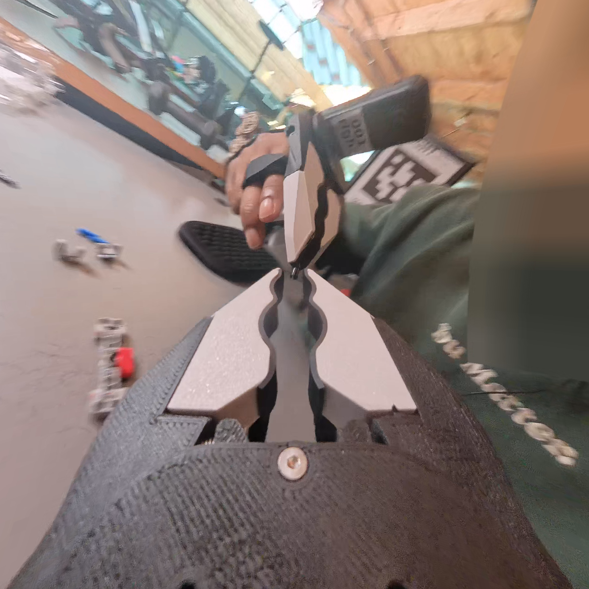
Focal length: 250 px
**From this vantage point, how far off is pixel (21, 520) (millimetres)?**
101

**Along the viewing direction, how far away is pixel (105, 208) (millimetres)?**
293

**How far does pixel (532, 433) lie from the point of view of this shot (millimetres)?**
182

